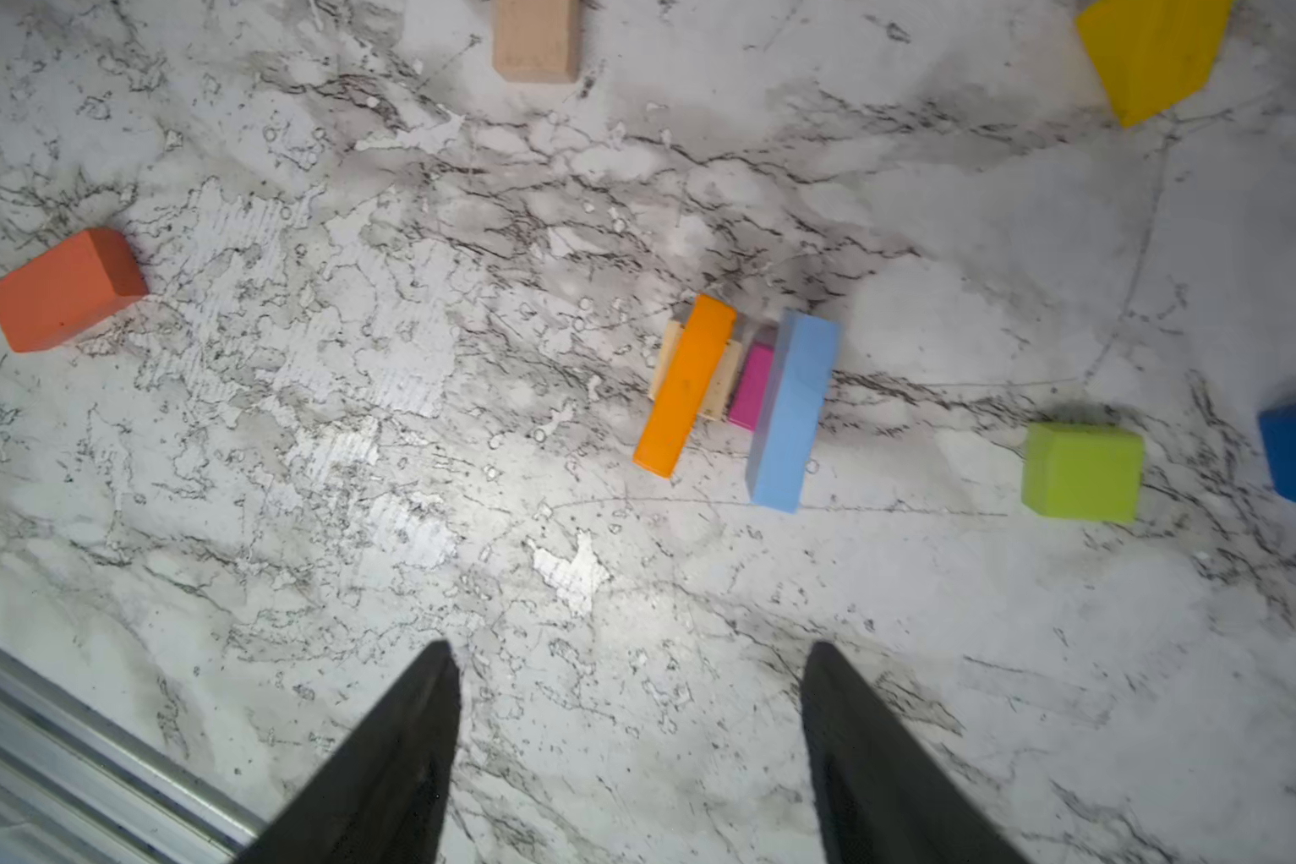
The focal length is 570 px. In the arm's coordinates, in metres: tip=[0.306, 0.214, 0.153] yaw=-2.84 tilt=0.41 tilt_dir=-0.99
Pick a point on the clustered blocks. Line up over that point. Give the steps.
Clustered blocks: pixel (785, 410)
Going straight down, the gripper lands at: (667, 458)
Gap right in the image ≈ 0.041 m
Gap up in the image ≈ 0.027 m
Image right, in the arm's axes = (cos(yaw), sin(yaw)) = (cos(-2.84), sin(-2.84)) = (-0.955, -0.297)
Image up, in the arm's axes = (-sin(yaw), cos(yaw)) = (0.297, -0.955)
Move = gap right × image right + gap up × image up = 0.041 × (-0.955, -0.297) + 0.027 × (0.297, -0.955) = (-0.031, -0.038) m
Target = tip + move = (0.306, 0.214) + (-0.031, -0.038) = (0.275, 0.176) m
Length of the move = √((-0.031)² + (-0.038)²) = 0.049 m
Already lined up (within 0.02 m)? 0.049 ≥ 0.02, so no
